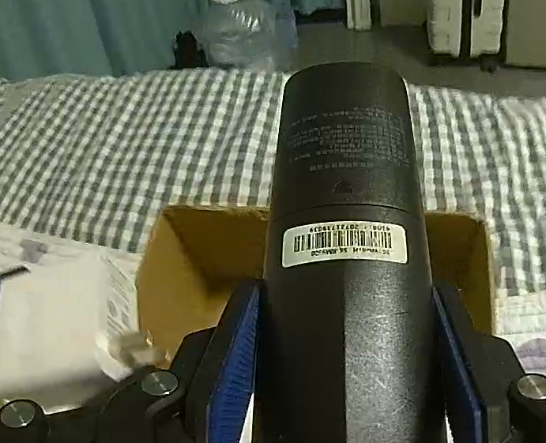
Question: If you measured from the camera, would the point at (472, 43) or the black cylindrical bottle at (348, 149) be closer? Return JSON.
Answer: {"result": "black cylindrical bottle at (348, 149)"}

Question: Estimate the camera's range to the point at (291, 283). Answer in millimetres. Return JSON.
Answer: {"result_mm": 108}

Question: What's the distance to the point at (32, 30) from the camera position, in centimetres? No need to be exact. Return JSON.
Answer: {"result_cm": 131}

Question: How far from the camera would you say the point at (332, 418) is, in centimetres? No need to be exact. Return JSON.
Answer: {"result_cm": 9}

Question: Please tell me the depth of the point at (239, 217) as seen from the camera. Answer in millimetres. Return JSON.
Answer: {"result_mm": 327}

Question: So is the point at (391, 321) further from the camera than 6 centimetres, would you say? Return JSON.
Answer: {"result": true}

